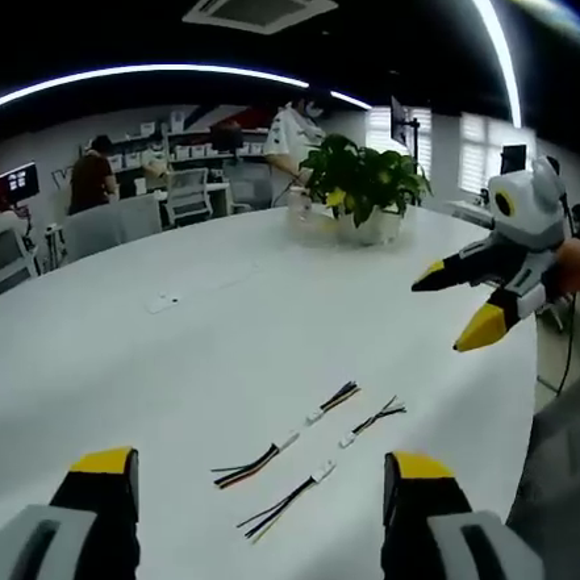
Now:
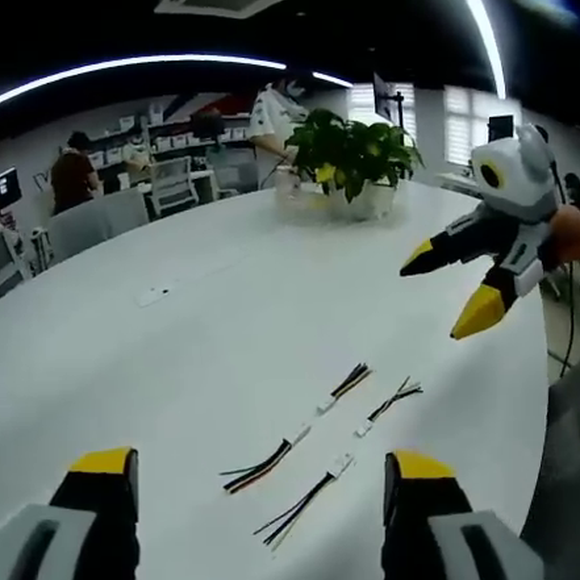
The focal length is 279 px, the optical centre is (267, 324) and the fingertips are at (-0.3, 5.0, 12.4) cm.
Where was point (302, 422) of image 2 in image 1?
[291, 429]
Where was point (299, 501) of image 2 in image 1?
[281, 501]
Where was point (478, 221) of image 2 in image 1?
[489, 247]
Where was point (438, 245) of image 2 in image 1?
[449, 265]
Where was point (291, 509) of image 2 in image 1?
[273, 507]
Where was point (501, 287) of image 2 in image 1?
[504, 307]
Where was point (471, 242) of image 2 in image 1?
[480, 267]
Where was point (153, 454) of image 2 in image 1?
[151, 451]
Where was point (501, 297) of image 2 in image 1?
[504, 316]
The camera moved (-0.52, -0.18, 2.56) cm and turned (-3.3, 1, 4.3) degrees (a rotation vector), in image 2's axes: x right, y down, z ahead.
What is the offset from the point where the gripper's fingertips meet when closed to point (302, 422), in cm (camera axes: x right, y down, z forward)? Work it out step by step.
Match in image 1: (291, 429)
Lens distortion: too large to triangulate
Depth ≈ 24.5 cm
Right of the camera ≈ 3.2 cm
Down from the camera ≈ 9.0 cm
Offset = (right, down, depth) − fingertips = (3.2, 9.0, 24.5) − (-0.3, 5.0, 12.4) = (3.5, 4.0, 12.1) cm
Between the fingers? no
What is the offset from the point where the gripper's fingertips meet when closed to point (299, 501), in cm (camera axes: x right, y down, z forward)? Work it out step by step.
Match in image 1: (281, 501)
Lens distortion: significant, but it mostly cancels in the depth
Without the rotation = (281, 501) rotated by (3.3, -1, -4.3) degrees = (288, 478)
Shift in y = 478 − 501 = -23 px
Pixels from centre = 478 − 324 = 154 px
Depth = (focal length × move down − pixels from centre × move ahead) / shift = (279 × (-0.18) − 154 × 2.56) / (-23) = (-50.22 − 394.24) / (-23) = -444.46 / (-23) = 19.3 cm
Right of the camera ≈ 2.6 cm
Down from the camera ≈ 14.5 cm
Offset = (right, down, depth) − fingertips = (2.6, 14.5, 19.3) − (-0.3, 5.0, 12.4) = (2.9, 9.5, 6.9) cm
Between the fingers? no
